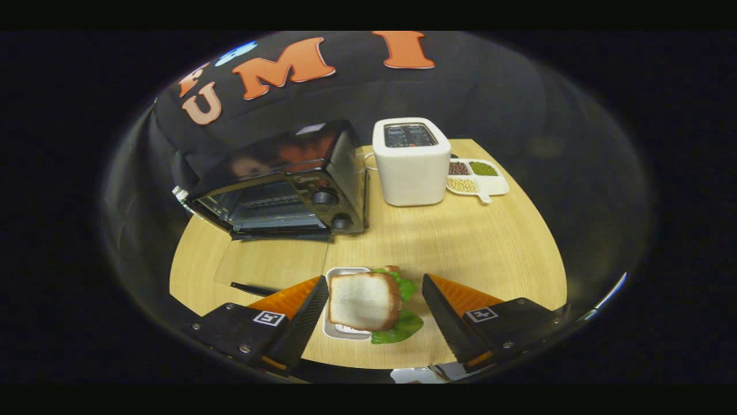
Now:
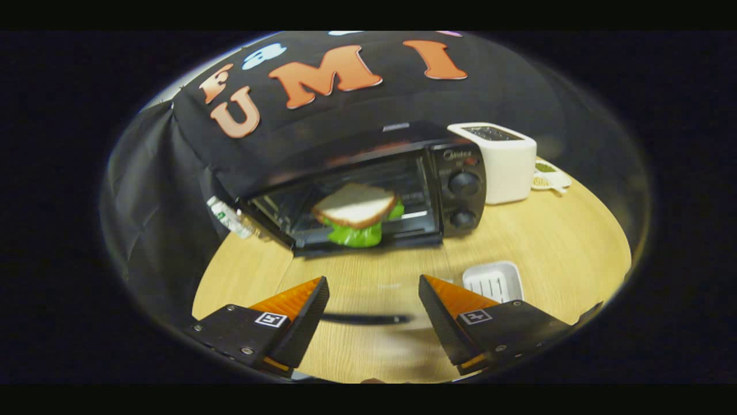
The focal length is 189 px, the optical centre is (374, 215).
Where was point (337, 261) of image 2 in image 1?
[261, 245]
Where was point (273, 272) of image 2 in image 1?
[221, 250]
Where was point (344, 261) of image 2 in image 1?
[265, 245]
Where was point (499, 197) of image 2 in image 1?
[402, 201]
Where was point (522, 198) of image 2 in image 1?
[431, 203]
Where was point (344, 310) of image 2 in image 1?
[262, 285]
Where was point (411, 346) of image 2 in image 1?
hidden
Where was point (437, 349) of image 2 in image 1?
hidden
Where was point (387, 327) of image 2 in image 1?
hidden
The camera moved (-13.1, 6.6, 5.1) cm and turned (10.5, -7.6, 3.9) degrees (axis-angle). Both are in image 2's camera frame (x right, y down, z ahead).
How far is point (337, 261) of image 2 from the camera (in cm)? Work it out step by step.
In image 1: (261, 245)
Lens distortion: too large to triangulate
Depth by eye ≈ 33.2 cm
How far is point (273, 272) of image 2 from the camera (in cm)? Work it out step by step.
In image 1: (221, 250)
Lens distortion: too large to triangulate
Depth by eye ≈ 36.1 cm
